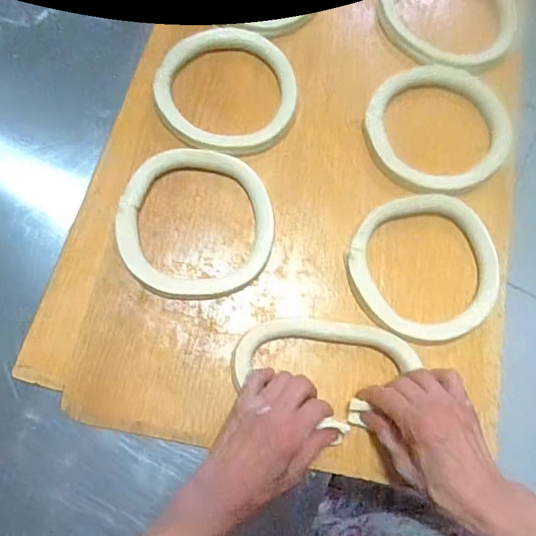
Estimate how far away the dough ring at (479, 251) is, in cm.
46.3
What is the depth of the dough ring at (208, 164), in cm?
46.4
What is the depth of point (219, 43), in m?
0.518
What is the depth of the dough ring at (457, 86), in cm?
50.9
